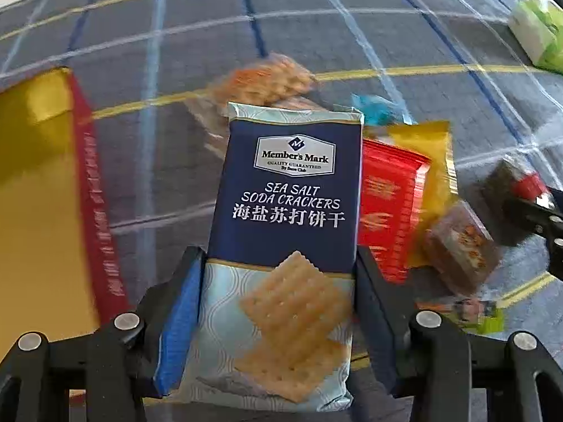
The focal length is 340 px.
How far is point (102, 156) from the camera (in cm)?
23.9
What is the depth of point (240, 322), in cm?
10.1
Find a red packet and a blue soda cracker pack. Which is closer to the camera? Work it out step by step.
Red packet: pixel (392, 183), depth ≈ 19.5 cm
Blue soda cracker pack: pixel (271, 342), depth ≈ 9.8 cm
Comparison: 9.8 < 19.5
Closer to the camera: blue soda cracker pack
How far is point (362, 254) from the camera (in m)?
0.108
